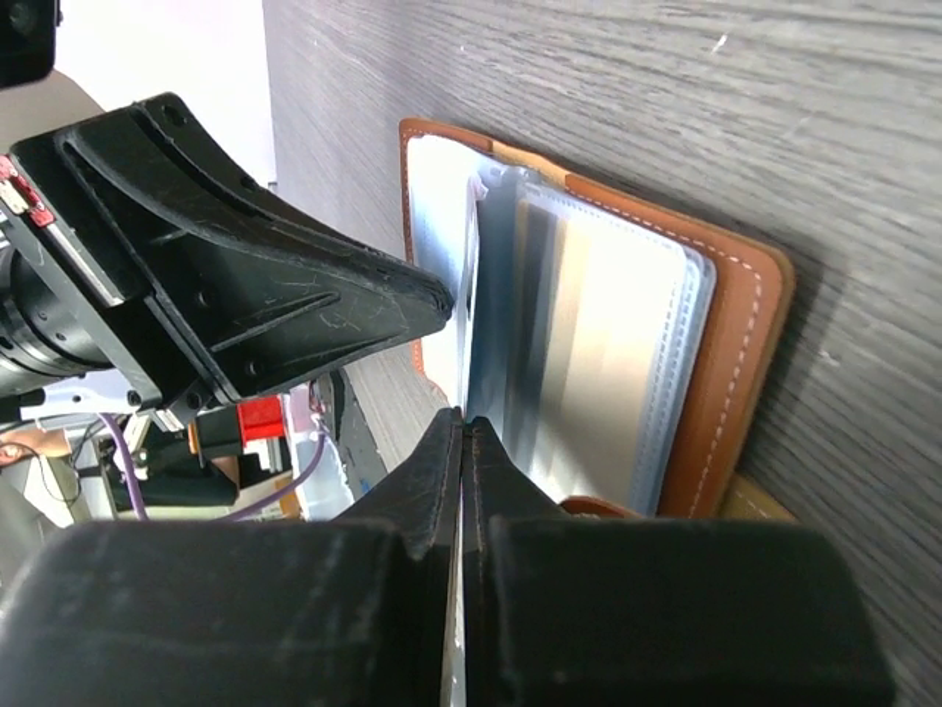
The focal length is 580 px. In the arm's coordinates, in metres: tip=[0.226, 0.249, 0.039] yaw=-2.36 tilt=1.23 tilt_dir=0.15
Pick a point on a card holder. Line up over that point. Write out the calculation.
Card holder: at (754, 271)
Going straight down, the gripper lands at: (525, 411)
Offset right in the image ~ 0.066 m
Offset up in the image ~ 0.047 m
Image right, in the arm's axes = (cos(yaw), sin(yaw)) = (cos(-2.36), sin(-2.36)) = (-0.710, -0.704)
Image up, in the arm's axes = (-sin(yaw), cos(yaw)) = (0.704, -0.710)
Move = offset right * image right + offset up * image up = 0.066 * (-0.710, -0.704) + 0.047 * (0.704, -0.710) = (-0.014, -0.080) m
Target = tip + move = (0.226, 0.249) + (-0.014, -0.080) = (0.212, 0.169) m
Length of the move = sqrt((-0.014)**2 + (-0.080)**2) = 0.081 m
Lined up before the move (within 0.02 m)? 0.081 >= 0.02, so no
